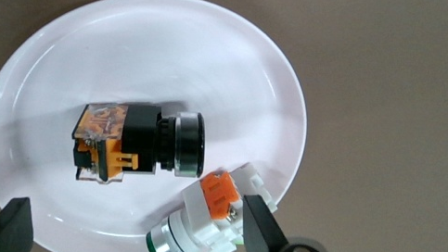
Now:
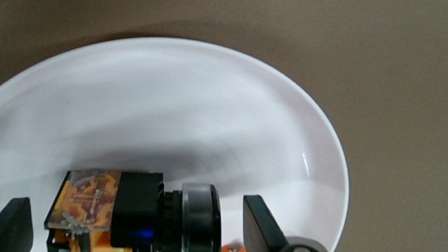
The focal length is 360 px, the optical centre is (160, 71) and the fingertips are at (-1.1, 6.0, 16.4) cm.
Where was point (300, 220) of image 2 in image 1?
[271, 148]
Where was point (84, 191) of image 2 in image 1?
[100, 116]
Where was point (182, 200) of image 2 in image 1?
[175, 122]
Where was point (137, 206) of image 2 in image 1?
[141, 124]
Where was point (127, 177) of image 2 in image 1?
[133, 108]
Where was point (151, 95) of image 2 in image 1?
[153, 43]
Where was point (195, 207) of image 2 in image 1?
[185, 126]
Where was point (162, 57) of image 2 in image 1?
[162, 11]
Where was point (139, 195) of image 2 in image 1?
[143, 118]
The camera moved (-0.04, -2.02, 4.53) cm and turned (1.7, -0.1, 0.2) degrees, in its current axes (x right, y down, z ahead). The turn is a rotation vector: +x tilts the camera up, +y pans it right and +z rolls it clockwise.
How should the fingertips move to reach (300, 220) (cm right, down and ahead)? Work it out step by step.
Match in image 1: (271, 148)
Lens distortion: small
Without the rotation = (271, 148) rotated by (-1.7, 0.1, -0.2) degrees = (273, 159)
Shift in y = 159 − 220 = -61 px
Pixels from centre = 159 − 71 = 88 px
Depth = (focal length × move down − pixels from centre × move ahead) / shift = (360 × (-2.02) − 88 × 4.53) / (-61) = (-727.2 − 398.64) / (-61) = -1125.84 / (-61) = 18.5 cm
Right of the camera = (x − centre x) × depth / focal length = (300 − 160) × 18.5 / 360 = 7.2 cm
Down from the camera = (y − centre y) × depth / focal length = (220 − 71) × 18.5 / 360 = 7.7 cm
From the fingertips = (right, down, depth) − fingertips = (7.2, 7.7, 18.5) − (-1.1, 6.0, 16.4) = (8.3, 1.7, 2.1) cm
Is that point where the fingertips would close? no
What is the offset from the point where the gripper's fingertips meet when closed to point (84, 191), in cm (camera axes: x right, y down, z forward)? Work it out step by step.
Match in image 1: (100, 116)
Lens distortion: small
Without the rotation = (100, 116) rotated by (-1.7, 0.1, -0.2) degrees = (101, 127)
Shift in y = 127 − 191 = -64 px
Pixels from centre = 127 − 71 = 56 px
Depth = (focal length × move down − pixels from centre × move ahead) / shift = (360 × (-2.02) − 56 × 4.53) / (-64) = (-727.2 − 253.68) / (-64) = -980.88 / (-64) = 15.3 cm
Right of the camera = (x − centre x) × depth / focal length = (84 − 160) × 15.3 / 360 = -3.2 cm
Down from the camera = (y − centre y) × depth / focal length = (191 − 71) × 15.3 / 360 = 5.1 cm
From the fingertips = (right, down, depth) − fingertips = (-3.2, 5.1, 15.3) − (-1.1, 6.0, 16.4) = (-2.1, -0.9, -1.1) cm
Is that point where the fingertips would close? maybe
